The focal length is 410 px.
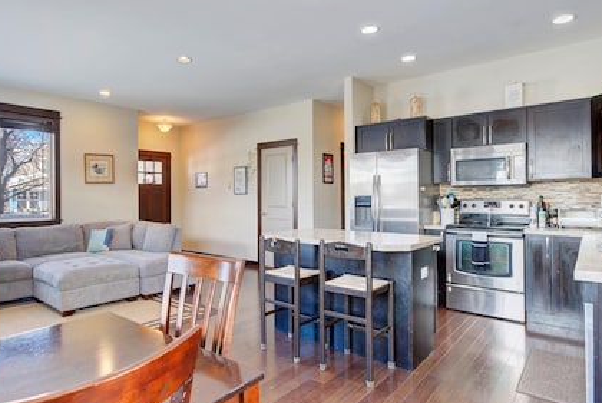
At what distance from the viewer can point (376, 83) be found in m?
5.63

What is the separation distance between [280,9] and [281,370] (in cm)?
279

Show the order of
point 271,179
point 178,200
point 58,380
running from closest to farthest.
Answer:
point 58,380 < point 271,179 < point 178,200

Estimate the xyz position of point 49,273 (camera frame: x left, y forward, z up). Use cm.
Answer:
(265, 398, -75)

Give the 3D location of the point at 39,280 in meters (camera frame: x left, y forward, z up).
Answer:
(2.92, 4.20, -0.88)

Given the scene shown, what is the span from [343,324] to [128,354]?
233cm

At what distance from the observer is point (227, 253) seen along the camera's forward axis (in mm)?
7467

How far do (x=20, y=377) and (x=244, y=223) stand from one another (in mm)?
6203

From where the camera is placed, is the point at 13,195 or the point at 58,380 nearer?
the point at 58,380

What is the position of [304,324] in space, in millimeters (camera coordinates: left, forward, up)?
(-17, 3366, -1033)

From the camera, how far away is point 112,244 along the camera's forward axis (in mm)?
5445

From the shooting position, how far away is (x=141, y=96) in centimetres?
585

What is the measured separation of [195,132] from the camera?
26.5ft

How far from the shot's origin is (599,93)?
4373 mm

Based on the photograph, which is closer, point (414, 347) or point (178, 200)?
point (414, 347)

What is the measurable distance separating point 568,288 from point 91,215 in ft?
19.5

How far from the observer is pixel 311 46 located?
4220 mm

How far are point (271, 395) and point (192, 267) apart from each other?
1256mm

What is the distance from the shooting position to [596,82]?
4420mm

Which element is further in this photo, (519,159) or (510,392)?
(519,159)

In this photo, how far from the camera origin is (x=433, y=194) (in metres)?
5.04

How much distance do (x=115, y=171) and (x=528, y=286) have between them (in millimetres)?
5679

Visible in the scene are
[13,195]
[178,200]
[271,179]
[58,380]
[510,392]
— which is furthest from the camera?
[178,200]
